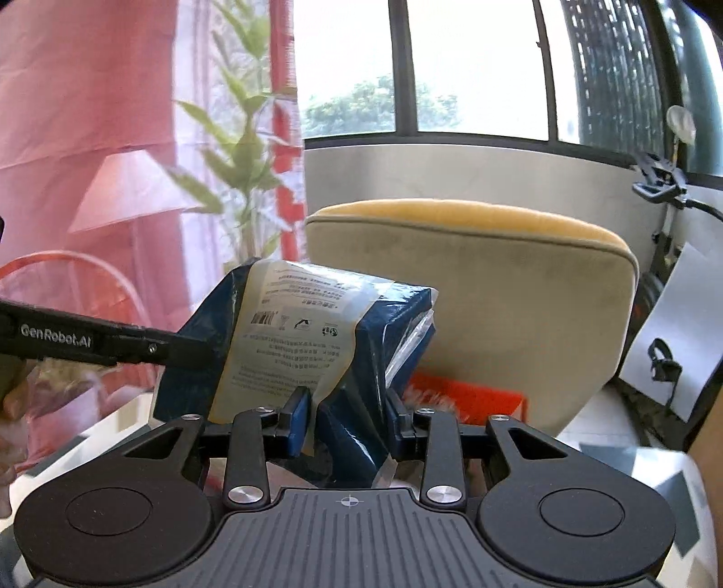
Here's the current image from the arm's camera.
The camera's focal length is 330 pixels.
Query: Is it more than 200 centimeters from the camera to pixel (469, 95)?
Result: No
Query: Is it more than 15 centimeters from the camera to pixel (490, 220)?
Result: Yes
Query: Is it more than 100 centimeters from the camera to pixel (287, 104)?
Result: No
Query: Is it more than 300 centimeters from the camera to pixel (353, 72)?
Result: No
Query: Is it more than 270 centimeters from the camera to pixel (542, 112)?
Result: No
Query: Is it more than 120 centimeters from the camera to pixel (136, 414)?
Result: No
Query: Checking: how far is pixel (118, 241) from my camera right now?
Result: It's 46.3 centimeters away.
